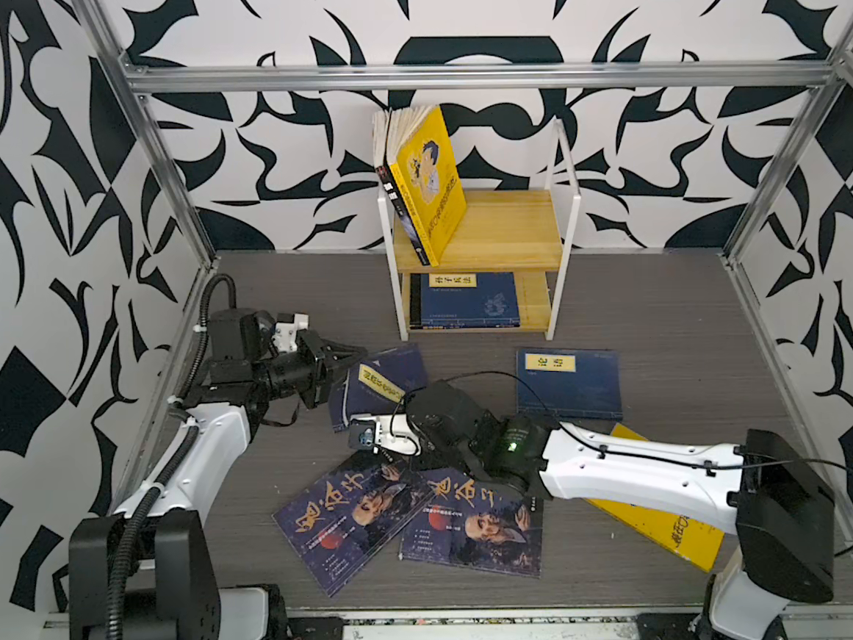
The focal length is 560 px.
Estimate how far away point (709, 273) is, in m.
1.25
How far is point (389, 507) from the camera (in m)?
0.86
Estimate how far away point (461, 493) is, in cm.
87.9
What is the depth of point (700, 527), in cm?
84.8
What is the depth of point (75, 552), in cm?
42.3
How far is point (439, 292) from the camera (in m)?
1.08
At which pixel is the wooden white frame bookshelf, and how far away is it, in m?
(504, 264), 0.942 m
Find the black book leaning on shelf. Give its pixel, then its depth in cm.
(386, 172), 78.4 cm
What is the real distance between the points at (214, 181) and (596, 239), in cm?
83.1
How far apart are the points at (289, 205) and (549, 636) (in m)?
0.93
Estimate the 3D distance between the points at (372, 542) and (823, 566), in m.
0.58
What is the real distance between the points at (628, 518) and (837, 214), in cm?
64.4
